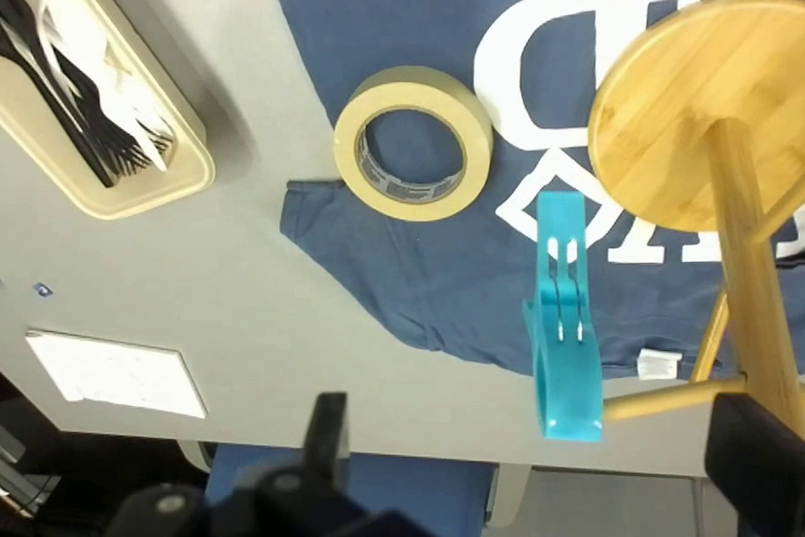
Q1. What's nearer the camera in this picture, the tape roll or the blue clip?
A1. the blue clip

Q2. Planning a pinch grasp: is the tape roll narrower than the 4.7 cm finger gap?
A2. no

